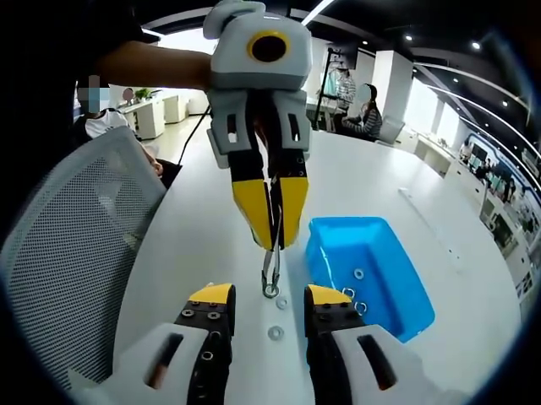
Looking at this photo, would you say the blue container seen at (380, 254) is nearer to the camera than the spot at (269, 333)? Yes or no? No
Can you tell how far the spot at (243, 136) is from the camera? Roughly 0.118 m
In this picture, how far from the camera is the small washer seen at (270, 291)? Roughly 0.184 m
Where along the depth axis is the spot at (233, 254), counting from the camera? Roughly 0.218 m
